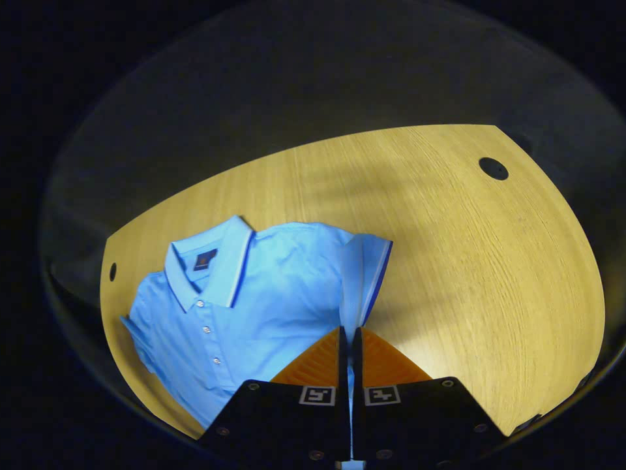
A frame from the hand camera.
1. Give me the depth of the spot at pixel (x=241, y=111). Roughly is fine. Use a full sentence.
The distance between the camera and the spot at pixel (x=241, y=111) comes out to 24 centimeters.
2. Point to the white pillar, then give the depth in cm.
I don't see a white pillar.
